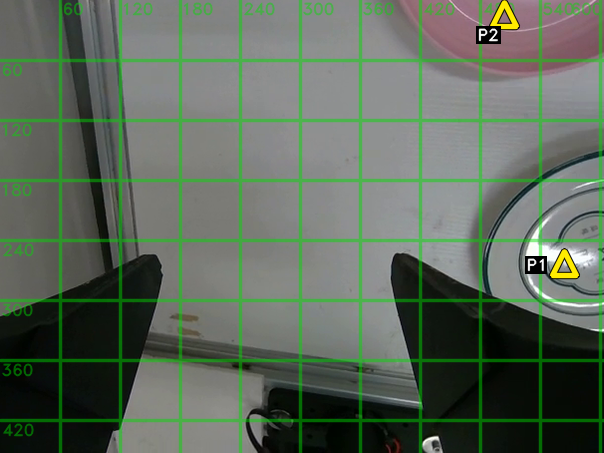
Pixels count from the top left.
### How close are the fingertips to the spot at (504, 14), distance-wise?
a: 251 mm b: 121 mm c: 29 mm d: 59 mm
a

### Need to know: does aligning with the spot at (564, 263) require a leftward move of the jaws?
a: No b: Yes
a

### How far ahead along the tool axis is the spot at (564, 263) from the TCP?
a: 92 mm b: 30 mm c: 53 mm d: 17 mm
a

